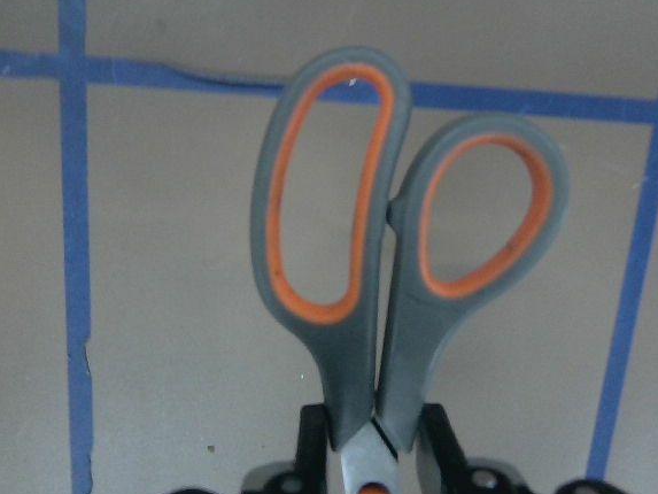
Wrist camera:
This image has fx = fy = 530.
Please report the distance between the lens and the point at <488, 437>. approx. 24.6cm
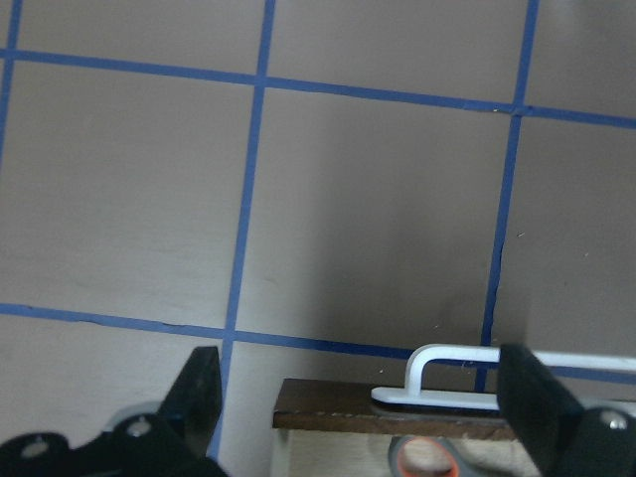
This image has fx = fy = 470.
Please report the distance between the lens and the point at <105, 49>. approx. 43.6cm
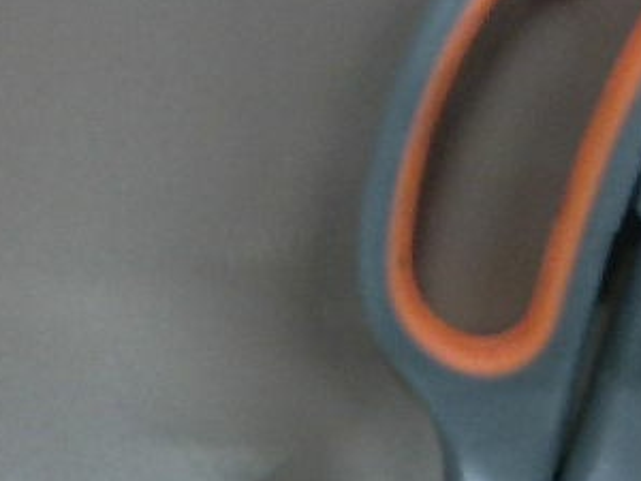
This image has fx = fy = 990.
Please report the distance between the lens and the point at <233, 362>. approx. 14.5cm
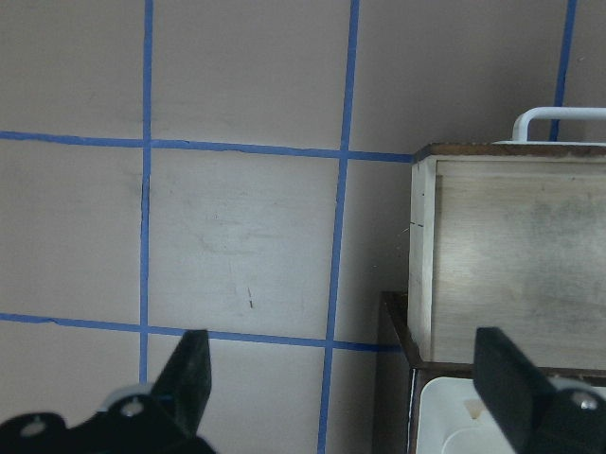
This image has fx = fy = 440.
Please report the distance between the lens and the point at <396, 356>. approx. 41.3cm
